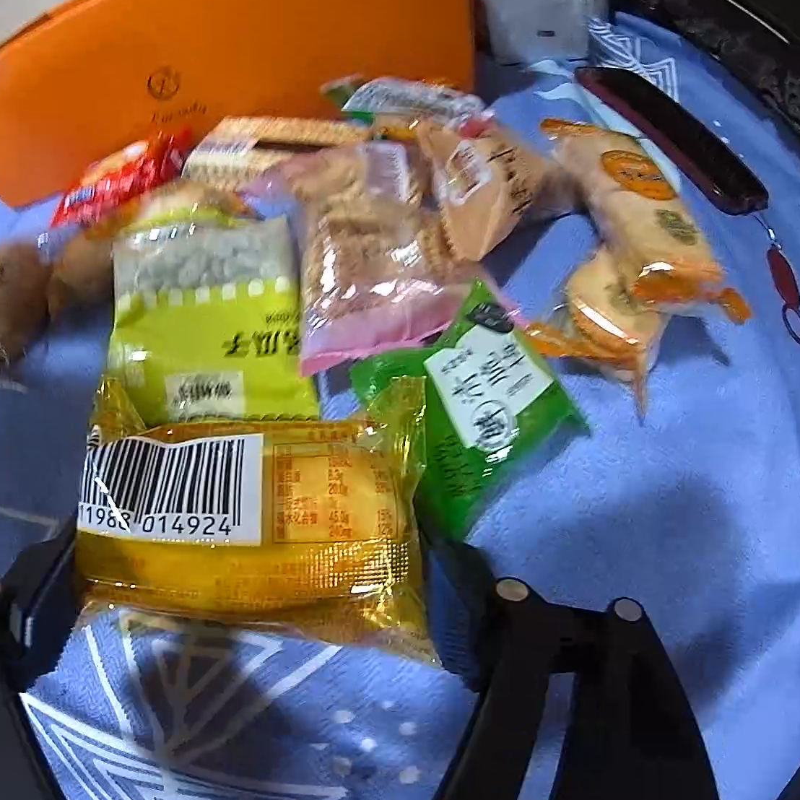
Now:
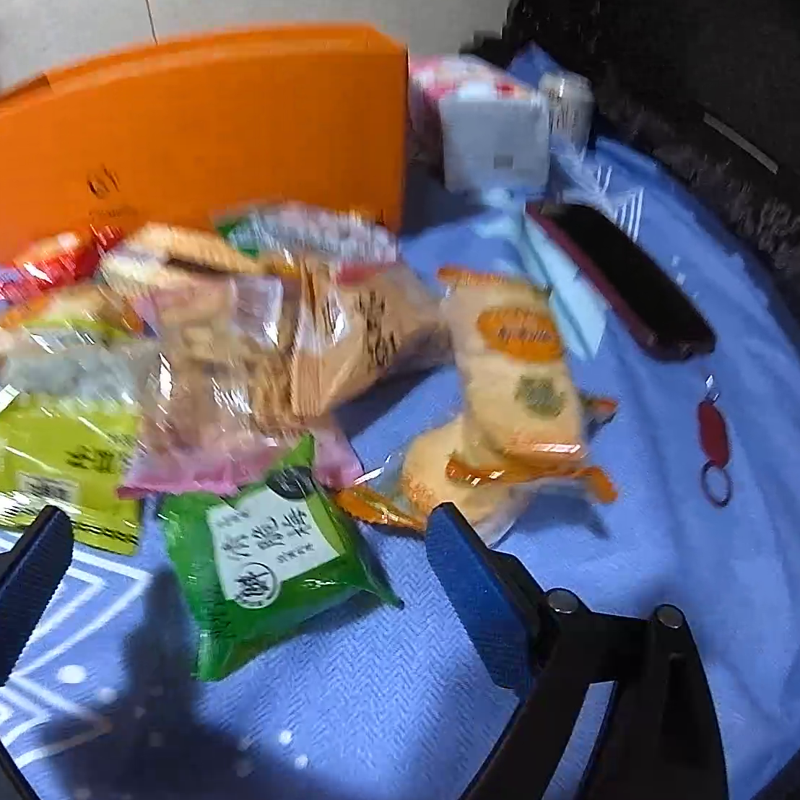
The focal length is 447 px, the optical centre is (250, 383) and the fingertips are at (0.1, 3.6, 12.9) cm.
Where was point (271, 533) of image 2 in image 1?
[494, 368]
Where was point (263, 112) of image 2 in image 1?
out of view
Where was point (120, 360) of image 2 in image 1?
[252, 240]
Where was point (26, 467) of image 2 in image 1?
[174, 370]
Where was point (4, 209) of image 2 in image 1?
[54, 134]
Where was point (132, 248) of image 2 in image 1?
[216, 142]
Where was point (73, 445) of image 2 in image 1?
[224, 334]
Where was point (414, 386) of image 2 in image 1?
[539, 236]
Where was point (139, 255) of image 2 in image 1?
[226, 146]
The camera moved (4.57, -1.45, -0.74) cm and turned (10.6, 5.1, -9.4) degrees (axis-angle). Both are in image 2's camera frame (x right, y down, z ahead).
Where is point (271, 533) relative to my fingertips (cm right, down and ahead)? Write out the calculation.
Match in image 1: (494, 368)
Lens distortion: too large to triangulate
Estimated depth ≈ 11.2 cm
Right of the camera = (x - centre x) * depth / focal length = (271 - 250) * 11.2 / 447 = 0.5 cm
Down from the camera = (y - centre y) * depth / focal length = (533 - 383) * 11.2 / 447 = 3.8 cm
Offset = (right, down, depth) - fingertips = (0.5, 3.8, 11.2) - (0.1, 3.6, 12.9) = (0.4, 0.2, -1.7) cm
Would closing now pinch that exact spot? yes
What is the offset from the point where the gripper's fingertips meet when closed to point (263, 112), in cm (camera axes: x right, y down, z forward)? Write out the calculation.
Match in image 1: out of view, so can't triangulate
Estimated depth ≈ 19.6 cm
Right of the camera ≈ 0.7 cm
Down from the camera ≈ -13.7 cm
Offset = (right, down, depth) - fingertips = (0.7, -13.7, 19.6) - (0.1, 3.6, 12.9) = (0.6, -17.3, 6.7) cm
Would closing now pinch that exact spot? no
